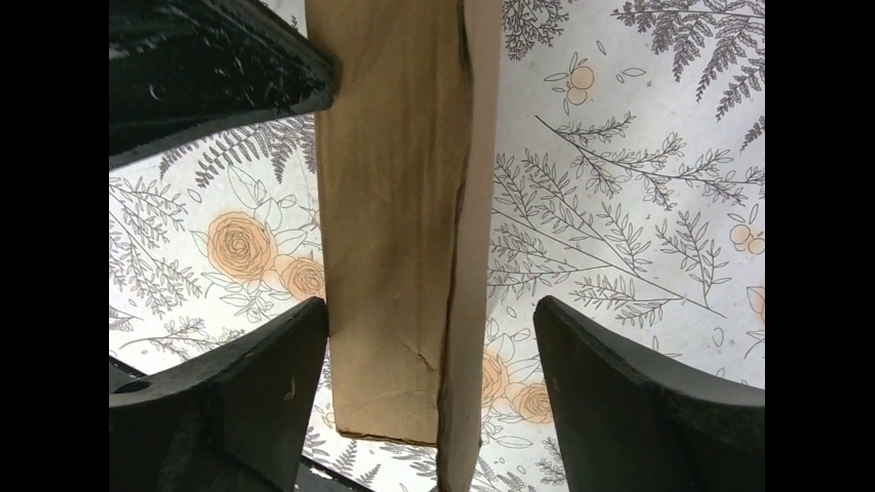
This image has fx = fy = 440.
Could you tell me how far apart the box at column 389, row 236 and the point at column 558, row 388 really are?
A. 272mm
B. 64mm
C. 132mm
B
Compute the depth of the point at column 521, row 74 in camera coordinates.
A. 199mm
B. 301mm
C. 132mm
A
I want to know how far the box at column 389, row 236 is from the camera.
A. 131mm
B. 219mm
A
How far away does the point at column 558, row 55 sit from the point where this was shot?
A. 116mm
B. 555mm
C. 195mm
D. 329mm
C
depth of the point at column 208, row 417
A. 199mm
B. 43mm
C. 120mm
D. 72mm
D
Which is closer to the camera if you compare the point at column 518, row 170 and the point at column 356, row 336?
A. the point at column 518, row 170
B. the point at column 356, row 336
B
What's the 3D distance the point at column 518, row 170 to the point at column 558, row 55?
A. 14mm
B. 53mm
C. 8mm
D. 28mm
B
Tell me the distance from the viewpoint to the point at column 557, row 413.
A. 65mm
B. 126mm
B
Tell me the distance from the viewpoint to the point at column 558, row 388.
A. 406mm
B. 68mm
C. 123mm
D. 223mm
C
